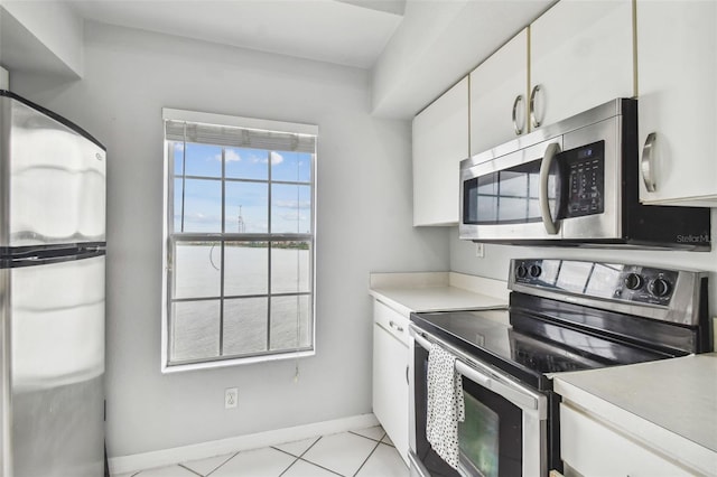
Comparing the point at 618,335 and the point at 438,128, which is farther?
the point at 438,128

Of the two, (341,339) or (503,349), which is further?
(341,339)

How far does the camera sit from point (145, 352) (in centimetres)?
192

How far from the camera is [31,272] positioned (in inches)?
42.4

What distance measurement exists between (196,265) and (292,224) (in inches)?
24.7

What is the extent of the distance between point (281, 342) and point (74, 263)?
46.9 inches

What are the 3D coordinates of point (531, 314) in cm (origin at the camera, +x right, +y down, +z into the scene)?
(78, 34, 154)

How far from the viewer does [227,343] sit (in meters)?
2.10

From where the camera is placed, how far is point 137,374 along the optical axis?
1908 mm

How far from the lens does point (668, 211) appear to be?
1.03m

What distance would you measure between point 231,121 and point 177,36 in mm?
557

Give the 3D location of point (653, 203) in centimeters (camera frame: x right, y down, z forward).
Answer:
(82, -10, 95)

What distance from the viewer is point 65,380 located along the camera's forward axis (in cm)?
130

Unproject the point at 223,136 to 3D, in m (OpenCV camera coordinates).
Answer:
(-0.81, -0.61, 2.04)

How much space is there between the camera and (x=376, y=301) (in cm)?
226

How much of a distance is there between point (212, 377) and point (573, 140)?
2.15 meters

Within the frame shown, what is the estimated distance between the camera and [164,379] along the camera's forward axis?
1950 millimetres

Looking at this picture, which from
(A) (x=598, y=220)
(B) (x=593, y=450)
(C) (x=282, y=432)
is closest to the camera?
(B) (x=593, y=450)

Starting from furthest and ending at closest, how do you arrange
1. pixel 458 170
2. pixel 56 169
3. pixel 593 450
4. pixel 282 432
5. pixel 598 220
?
pixel 282 432 > pixel 458 170 > pixel 56 169 > pixel 598 220 > pixel 593 450

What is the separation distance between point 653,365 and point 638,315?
0.24 metres

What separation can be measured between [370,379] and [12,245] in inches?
77.8

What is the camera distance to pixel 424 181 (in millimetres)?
2229

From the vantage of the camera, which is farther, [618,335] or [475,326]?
[475,326]
